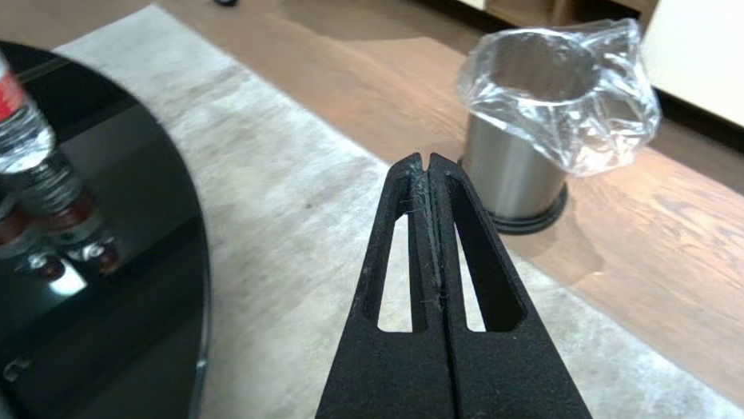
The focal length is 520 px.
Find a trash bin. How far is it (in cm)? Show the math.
Location: (542, 133)
Edge pixels: (467, 136), (659, 118)
Apparent size = √((659 − 467)² + (136 − 118)²) = 193 px
Actual size ≈ 30.9 cm
Depth = focal length × actual size ÷ apparent size = 520 × 30.9 ÷ 193 = 83.3 cm
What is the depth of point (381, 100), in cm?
127.1
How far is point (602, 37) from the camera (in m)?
0.84
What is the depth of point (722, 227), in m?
1.00
